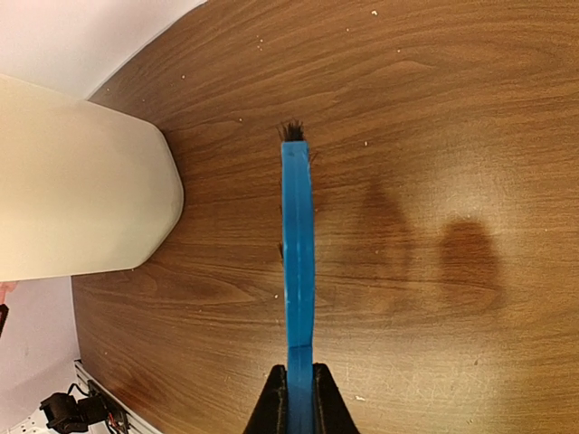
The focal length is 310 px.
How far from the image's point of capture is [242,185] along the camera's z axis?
0.319 meters

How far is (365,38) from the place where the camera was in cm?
25.2

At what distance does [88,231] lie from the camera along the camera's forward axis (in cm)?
26.8

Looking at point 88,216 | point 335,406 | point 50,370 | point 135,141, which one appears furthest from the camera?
point 50,370

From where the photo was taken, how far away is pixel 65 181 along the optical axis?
22.5 centimetres

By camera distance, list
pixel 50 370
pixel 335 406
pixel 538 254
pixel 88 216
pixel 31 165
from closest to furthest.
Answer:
pixel 335 406 → pixel 538 254 → pixel 31 165 → pixel 88 216 → pixel 50 370

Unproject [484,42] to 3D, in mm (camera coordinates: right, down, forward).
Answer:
(159, -143, 193)

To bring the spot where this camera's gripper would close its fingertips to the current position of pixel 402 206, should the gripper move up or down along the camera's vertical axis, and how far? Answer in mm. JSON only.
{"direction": "up", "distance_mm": 61}

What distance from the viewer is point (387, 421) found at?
21.9 centimetres

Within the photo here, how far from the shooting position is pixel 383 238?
23.7 centimetres

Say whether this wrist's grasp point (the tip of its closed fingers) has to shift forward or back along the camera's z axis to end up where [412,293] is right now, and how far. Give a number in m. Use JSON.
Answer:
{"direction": "forward", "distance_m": 0.129}

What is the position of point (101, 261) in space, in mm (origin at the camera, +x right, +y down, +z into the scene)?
(-238, 58, 326)

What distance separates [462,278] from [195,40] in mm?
452

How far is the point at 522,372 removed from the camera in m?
0.166

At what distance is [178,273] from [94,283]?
318mm

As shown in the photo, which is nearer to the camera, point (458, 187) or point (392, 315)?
point (458, 187)

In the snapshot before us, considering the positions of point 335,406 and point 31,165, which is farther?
point 31,165

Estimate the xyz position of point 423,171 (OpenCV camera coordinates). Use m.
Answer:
(0.100, -0.034, 0.222)

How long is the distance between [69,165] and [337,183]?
0.251m

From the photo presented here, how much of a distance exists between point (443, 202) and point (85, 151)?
1.089 feet

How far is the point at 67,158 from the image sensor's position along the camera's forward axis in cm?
23.3

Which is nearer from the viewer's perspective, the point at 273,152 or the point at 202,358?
the point at 273,152

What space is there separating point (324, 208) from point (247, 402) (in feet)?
0.773

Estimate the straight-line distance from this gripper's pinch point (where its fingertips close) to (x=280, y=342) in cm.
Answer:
20.3

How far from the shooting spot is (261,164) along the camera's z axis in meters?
0.307

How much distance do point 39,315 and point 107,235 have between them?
0.562 m

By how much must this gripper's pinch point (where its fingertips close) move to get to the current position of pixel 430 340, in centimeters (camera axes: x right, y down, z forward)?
(10.4, 4.3, 11.8)
